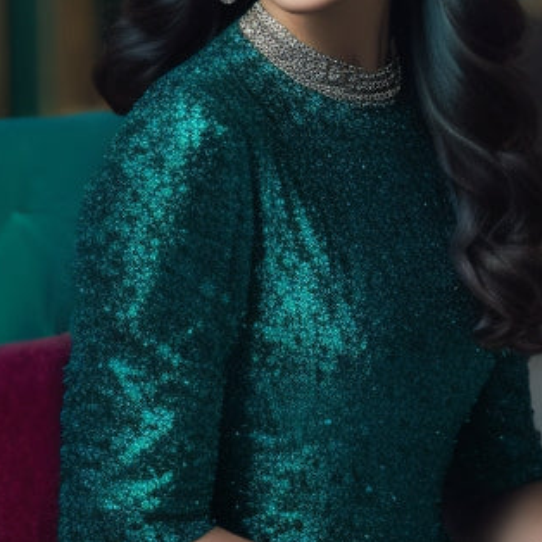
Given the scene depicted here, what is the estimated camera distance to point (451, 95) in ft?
5.54

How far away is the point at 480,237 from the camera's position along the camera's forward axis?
5.44ft

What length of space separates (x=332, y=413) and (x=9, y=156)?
819 mm

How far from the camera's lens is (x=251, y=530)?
5.06 ft

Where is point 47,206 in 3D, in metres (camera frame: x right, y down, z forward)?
(-0.26, -0.08, 2.22)

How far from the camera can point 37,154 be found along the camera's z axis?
7.35 ft

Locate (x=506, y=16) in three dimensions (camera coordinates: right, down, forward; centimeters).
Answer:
(22, -23, 173)

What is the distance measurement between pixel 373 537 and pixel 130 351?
0.29 m

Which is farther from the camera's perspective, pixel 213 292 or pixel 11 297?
pixel 11 297

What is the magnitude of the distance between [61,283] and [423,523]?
0.71m

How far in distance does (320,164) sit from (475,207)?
17cm

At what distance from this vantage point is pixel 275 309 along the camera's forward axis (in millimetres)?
1520

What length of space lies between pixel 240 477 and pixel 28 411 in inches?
16.4

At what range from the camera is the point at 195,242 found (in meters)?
1.45

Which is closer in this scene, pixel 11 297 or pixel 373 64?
pixel 373 64

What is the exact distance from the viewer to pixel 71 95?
234 inches

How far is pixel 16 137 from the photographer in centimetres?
225

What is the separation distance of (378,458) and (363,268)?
158 mm

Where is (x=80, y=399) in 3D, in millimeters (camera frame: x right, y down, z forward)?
(-145, 98, 1473)

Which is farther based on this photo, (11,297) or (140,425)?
(11,297)

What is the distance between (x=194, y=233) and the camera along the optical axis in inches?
57.2
